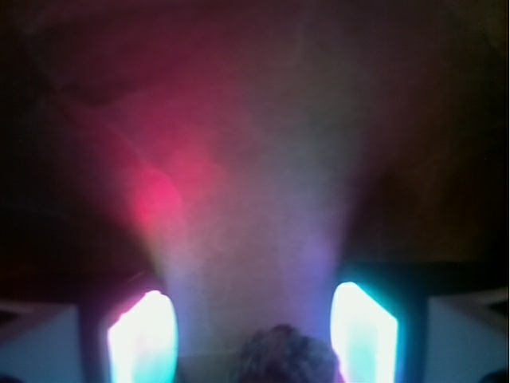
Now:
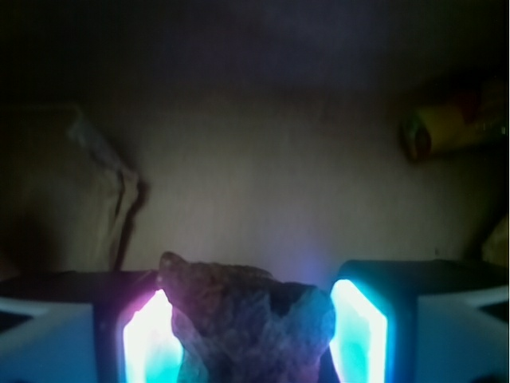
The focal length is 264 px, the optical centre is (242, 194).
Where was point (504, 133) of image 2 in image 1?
out of view
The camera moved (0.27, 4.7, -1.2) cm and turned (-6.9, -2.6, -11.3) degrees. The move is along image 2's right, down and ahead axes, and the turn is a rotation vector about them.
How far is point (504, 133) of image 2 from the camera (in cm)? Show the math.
In image 1: out of view, so can't triangulate
Estimated depth ≈ 6.2 cm
